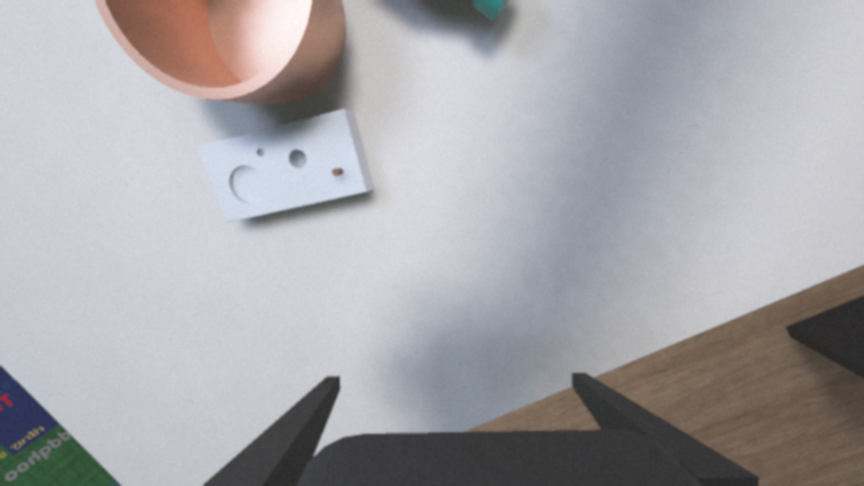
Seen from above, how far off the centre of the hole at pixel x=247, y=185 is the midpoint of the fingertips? 14.7 cm.
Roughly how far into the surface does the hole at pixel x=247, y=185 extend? 0.4 cm.
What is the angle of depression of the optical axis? 74°.
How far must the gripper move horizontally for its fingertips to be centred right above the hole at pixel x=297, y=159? 12.4 cm.
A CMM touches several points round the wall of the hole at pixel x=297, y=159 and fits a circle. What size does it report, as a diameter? 1.2 cm.
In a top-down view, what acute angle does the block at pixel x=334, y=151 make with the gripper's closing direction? 12°.
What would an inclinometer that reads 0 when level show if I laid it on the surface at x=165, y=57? 86°.
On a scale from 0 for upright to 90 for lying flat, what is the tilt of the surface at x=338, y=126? 90°.
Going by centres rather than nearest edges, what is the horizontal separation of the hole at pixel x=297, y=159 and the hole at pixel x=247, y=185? 3.9 cm.
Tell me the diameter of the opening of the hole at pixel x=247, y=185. 2.5 cm.
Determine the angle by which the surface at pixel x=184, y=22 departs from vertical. 7°.
